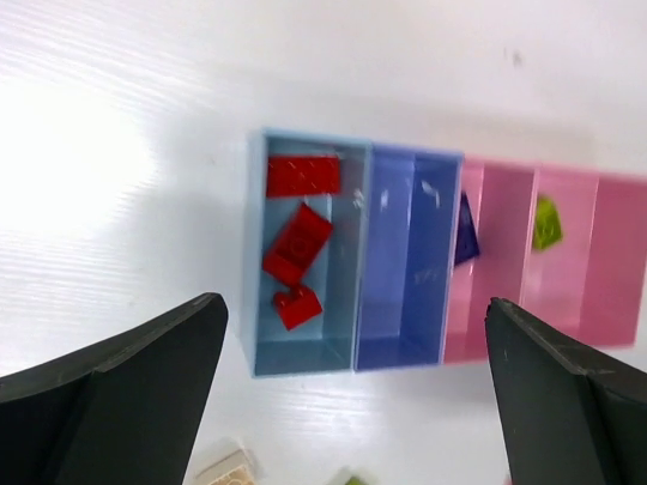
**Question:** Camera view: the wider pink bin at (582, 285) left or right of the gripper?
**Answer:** Right

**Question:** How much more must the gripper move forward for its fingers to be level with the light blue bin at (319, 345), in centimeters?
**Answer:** 10.7 cm

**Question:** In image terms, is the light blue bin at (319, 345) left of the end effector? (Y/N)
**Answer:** Y

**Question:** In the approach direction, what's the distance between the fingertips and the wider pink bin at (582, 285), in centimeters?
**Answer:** 22.0 cm

